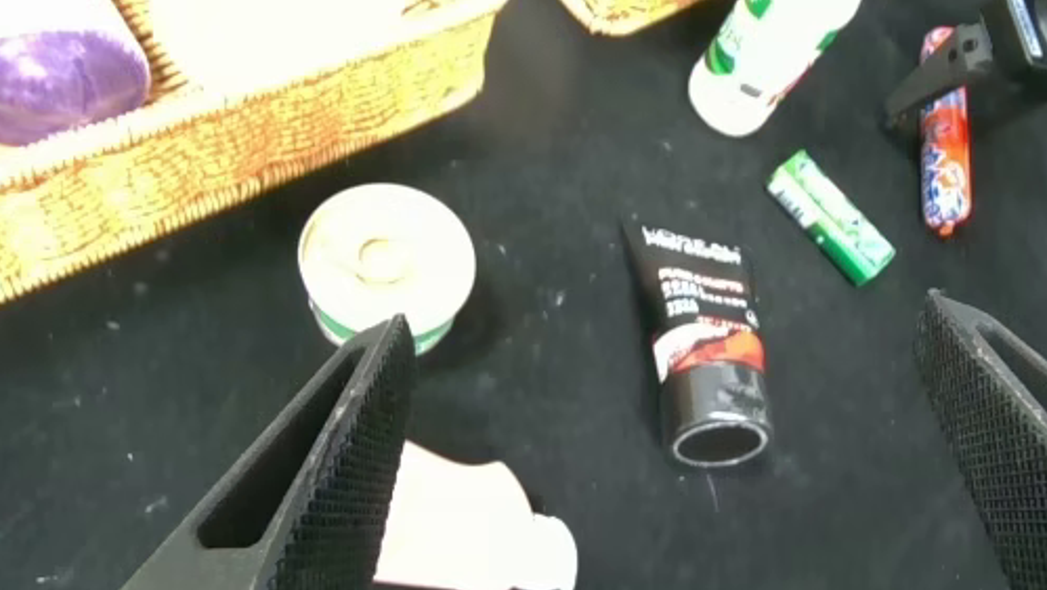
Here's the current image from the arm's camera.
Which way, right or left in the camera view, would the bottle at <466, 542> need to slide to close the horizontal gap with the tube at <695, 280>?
Right.
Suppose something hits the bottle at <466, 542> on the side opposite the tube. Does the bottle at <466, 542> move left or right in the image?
Right.
